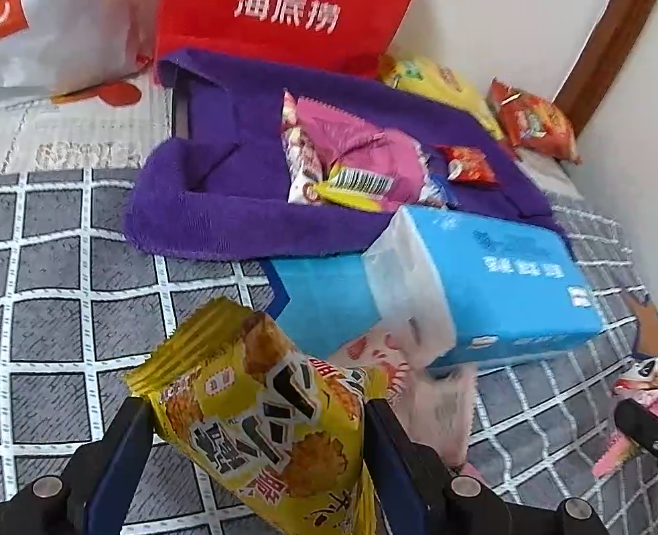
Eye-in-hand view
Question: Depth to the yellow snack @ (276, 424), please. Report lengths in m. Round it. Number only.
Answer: 0.09

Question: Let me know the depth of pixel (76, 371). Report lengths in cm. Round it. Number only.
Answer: 16

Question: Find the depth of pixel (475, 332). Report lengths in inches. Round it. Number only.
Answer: 8

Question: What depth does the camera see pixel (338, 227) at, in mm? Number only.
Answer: 237

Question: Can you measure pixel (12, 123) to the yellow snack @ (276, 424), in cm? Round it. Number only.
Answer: 32

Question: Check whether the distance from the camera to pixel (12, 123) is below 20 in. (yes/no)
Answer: yes

